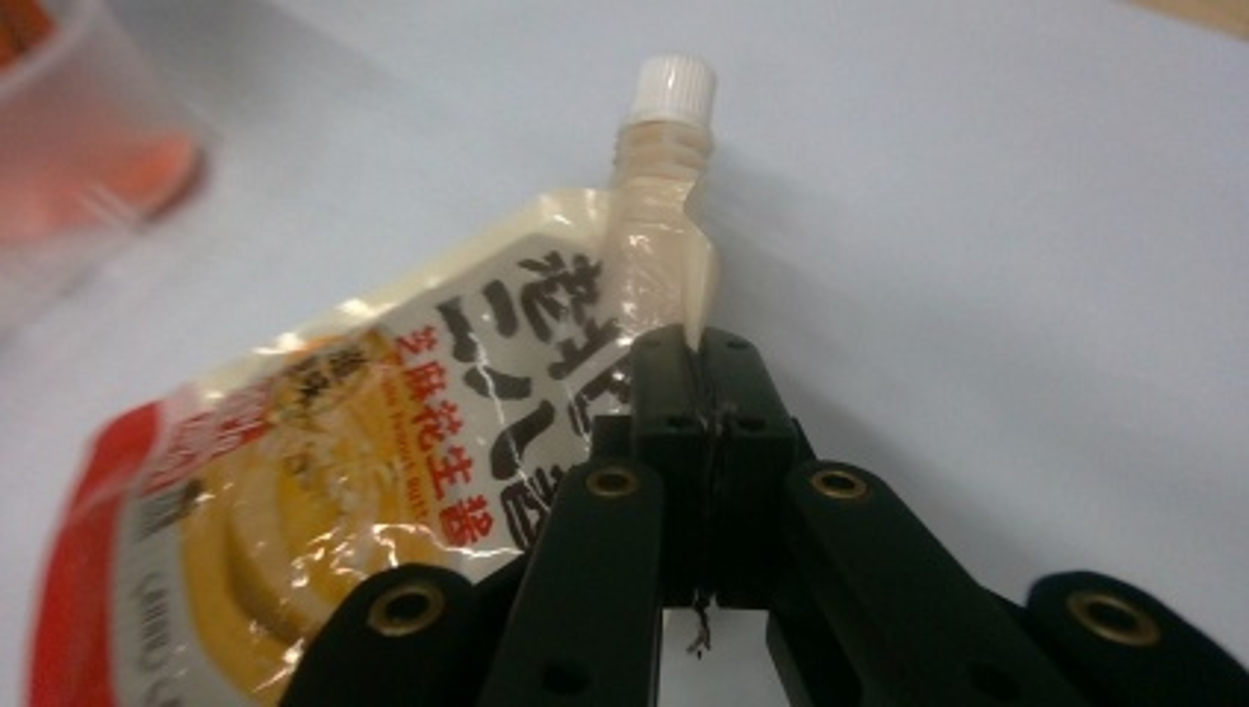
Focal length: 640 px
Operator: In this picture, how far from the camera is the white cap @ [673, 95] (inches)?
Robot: 5.0 inches.
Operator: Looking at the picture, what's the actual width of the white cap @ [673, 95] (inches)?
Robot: 0.6 inches.
